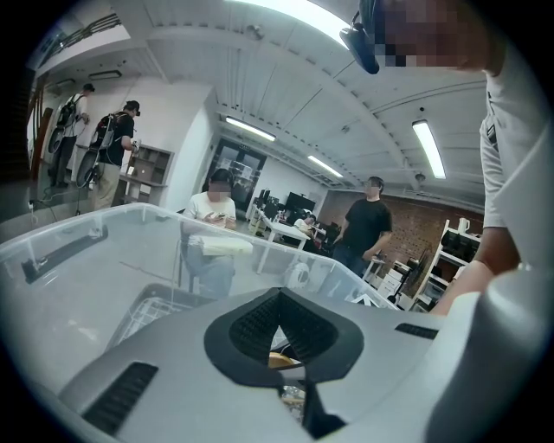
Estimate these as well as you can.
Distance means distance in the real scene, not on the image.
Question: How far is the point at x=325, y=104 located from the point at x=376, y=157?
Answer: 166.9 cm

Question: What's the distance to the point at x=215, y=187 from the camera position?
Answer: 91.8 cm

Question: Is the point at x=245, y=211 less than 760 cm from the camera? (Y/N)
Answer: Y

